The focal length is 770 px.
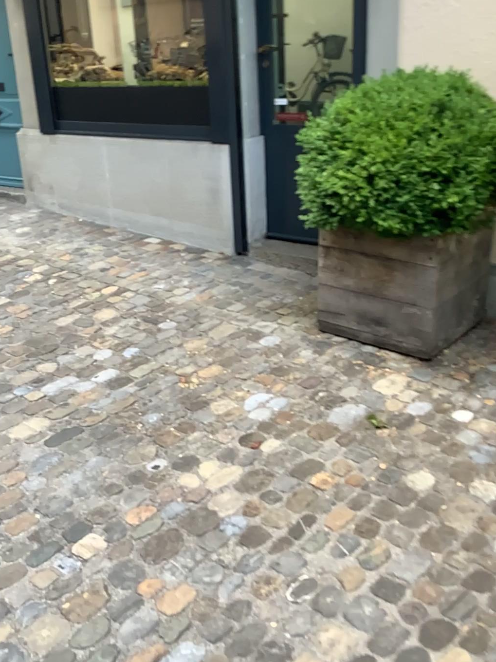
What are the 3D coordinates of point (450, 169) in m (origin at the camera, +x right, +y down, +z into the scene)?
(0.77, -0.62, 2.97)

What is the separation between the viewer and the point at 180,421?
289 cm

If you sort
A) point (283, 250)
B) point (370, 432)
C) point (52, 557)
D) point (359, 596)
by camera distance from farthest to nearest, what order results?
point (283, 250) > point (370, 432) > point (52, 557) > point (359, 596)

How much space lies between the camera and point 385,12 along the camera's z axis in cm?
365

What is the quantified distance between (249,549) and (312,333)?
151 cm

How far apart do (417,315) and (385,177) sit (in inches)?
24.4

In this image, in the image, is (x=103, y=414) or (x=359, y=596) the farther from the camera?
(x=103, y=414)

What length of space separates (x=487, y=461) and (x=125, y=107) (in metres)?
3.40

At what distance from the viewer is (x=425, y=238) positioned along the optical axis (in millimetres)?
3128

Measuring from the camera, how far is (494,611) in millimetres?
2003

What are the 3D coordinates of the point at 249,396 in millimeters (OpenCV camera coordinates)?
(8, 257, 3055)

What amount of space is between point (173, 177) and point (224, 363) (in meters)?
1.88

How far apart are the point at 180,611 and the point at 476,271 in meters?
2.19

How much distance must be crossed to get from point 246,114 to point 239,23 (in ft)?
1.61

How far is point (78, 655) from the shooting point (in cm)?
188

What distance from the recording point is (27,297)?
407 cm

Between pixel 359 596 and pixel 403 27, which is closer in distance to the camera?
pixel 359 596

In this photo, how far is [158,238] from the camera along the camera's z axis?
4945mm

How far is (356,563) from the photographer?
217 cm

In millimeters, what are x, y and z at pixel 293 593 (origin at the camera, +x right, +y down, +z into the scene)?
(122, 702, 2064)

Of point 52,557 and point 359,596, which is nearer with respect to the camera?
point 359,596

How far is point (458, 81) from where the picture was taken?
3.15 m

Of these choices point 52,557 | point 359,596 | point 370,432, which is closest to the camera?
point 359,596
